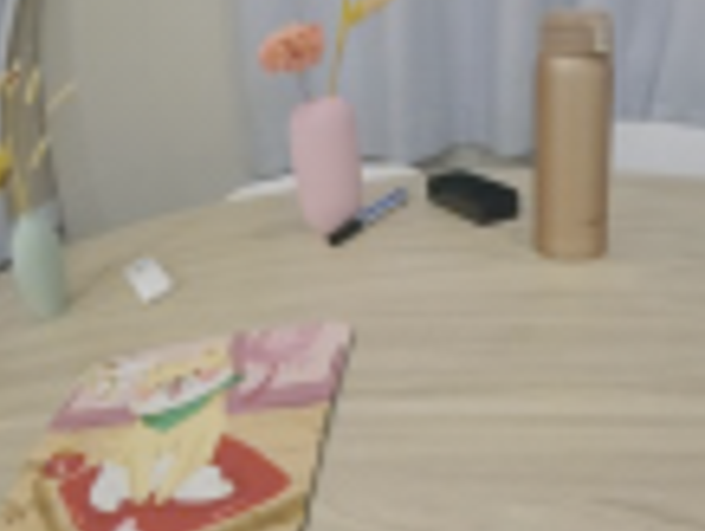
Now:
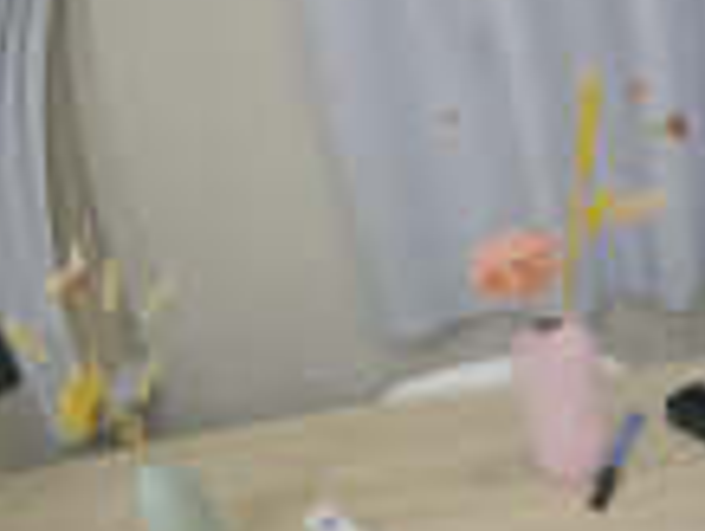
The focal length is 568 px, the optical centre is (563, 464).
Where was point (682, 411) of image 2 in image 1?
[441, 191]
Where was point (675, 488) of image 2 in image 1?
[405, 234]
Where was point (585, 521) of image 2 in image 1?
[322, 251]
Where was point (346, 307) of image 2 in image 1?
[226, 148]
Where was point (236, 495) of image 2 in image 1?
[90, 268]
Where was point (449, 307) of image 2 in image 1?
hidden
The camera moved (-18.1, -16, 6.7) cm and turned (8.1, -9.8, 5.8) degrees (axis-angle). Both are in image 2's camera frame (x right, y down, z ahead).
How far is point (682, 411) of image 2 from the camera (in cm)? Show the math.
In image 1: (441, 191)
Lens distortion: too large to triangulate
Depth ≈ 54.8 cm
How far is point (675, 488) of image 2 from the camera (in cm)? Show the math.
In image 1: (405, 234)
Lens distortion: too large to triangulate
Depth ≈ 49.2 cm
